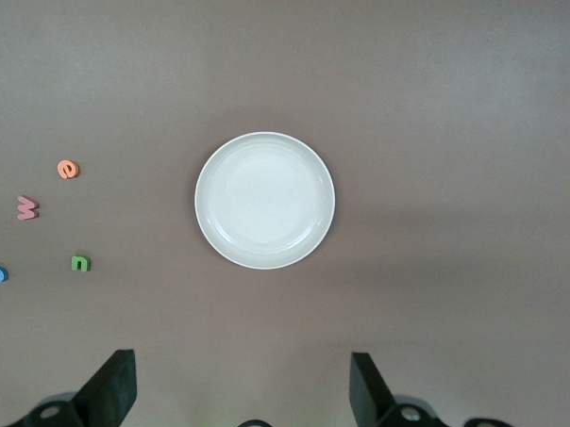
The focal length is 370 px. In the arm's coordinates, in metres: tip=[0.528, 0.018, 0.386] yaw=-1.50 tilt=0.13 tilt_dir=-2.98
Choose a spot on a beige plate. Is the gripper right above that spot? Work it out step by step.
Beige plate: pixel (263, 200)
Where the gripper would land: (256, 205)
Offset right in the picture ≈ 0.010 m
Offset up in the picture ≈ 0.006 m
Picture right, in the arm's axes = (cos(yaw), sin(yaw)) = (cos(-1.50), sin(-1.50)) = (0.071, -0.997)
Picture up, in the arm's axes = (-sin(yaw), cos(yaw)) = (0.997, 0.071)
Move = offset right × picture right + offset up × picture up = 0.010 × (0.071, -0.997) + 0.006 × (0.997, 0.071) = (0.007, -0.010) m
Target = tip + move = (0.528, 0.018) + (0.007, -0.010) = (0.535, 0.008) m
Length of the move = √(0.007² + (-0.010)²) = 0.012 m
Lined up (within 0.02 m)? 0.012 < 0.02, so yes
